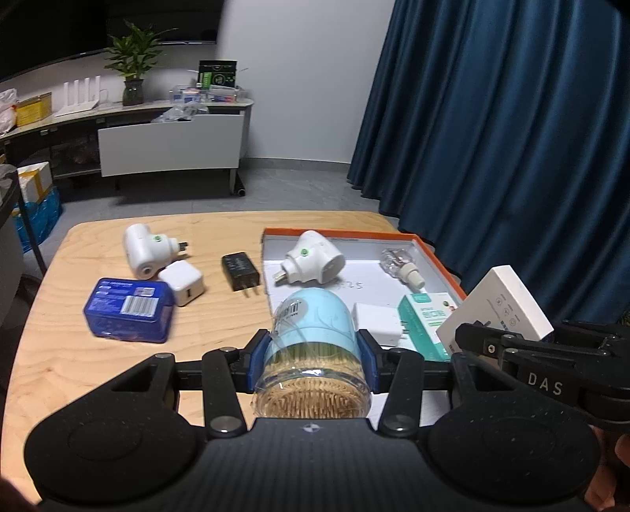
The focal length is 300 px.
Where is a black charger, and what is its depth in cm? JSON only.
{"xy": [241, 272], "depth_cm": 31.9}
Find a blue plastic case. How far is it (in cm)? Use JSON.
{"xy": [130, 311], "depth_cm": 22.8}
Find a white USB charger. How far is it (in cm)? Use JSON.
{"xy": [182, 282], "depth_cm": 27.9}
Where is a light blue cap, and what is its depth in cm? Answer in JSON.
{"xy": [321, 317], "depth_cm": 12.8}
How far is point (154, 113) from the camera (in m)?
0.919
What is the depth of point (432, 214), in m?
1.214
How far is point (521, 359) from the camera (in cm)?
10.4
